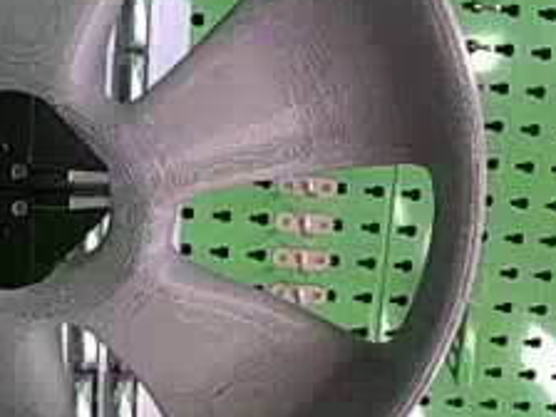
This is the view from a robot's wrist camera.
Depth to the spot at pixel x=356, y=301, please. Report lengths in inches.
=> 28.9 in
Quick one: depth of the spot at pixel x=289, y=251? Report lengths in inches.
=> 28.5 in
Has the spot at pixel x=229, y=251 got more than 60 in of space between it and the camera?
=> no
Estimate the distance between the camera and the spot at pixel x=385, y=333. Report lengths in inches.
=> 29.3 in
Along the viewing direction, how far away is the spot at pixel x=343, y=189? Report lengths in inches.
=> 28.5 in
Along the viewing direction, how far away is the spot at pixel x=549, y=376? Report lengths in inches.
=> 29.4 in
Please report the distance between the lens and the spot at pixel x=199, y=31. Report lengths in inches.
=> 26.6 in
